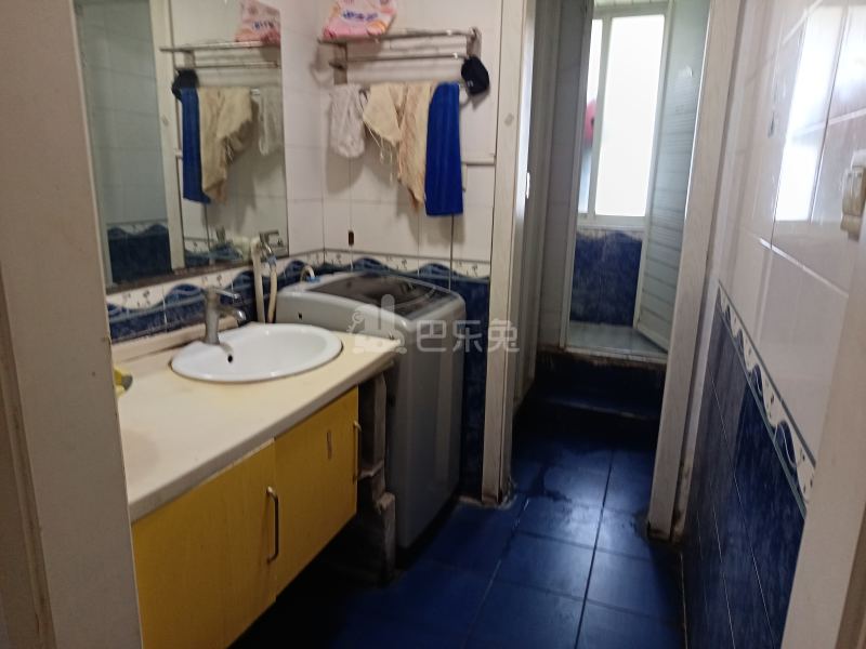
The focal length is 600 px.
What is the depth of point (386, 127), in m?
2.192
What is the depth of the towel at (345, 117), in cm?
226.7
